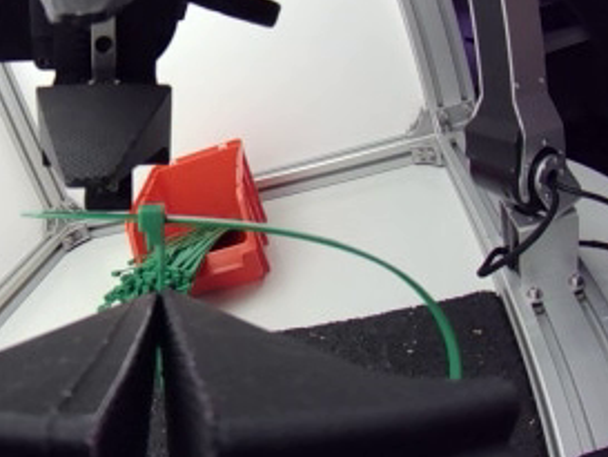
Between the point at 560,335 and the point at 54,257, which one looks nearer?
the point at 560,335

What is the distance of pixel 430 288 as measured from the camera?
0.512 metres

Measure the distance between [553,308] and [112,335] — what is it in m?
0.391

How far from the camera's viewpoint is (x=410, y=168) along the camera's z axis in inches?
30.52

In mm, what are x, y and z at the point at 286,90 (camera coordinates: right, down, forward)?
(-24, -217, 781)

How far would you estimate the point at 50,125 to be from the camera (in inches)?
5.85

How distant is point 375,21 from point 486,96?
1.357 ft

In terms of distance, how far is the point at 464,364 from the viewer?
393mm

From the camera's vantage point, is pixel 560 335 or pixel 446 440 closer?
pixel 446 440

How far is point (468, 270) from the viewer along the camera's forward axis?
0.516m

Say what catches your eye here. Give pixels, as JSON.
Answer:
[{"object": "tie", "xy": [413, 284]}]

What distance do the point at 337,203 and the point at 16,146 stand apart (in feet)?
1.930

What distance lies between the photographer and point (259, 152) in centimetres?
83.4

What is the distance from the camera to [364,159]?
31.44 inches

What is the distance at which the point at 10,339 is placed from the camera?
24.61 inches

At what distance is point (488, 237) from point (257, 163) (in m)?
0.459

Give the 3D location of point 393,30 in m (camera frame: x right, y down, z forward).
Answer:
(0.149, -0.293, 0.728)

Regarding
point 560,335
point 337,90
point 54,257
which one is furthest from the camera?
point 54,257
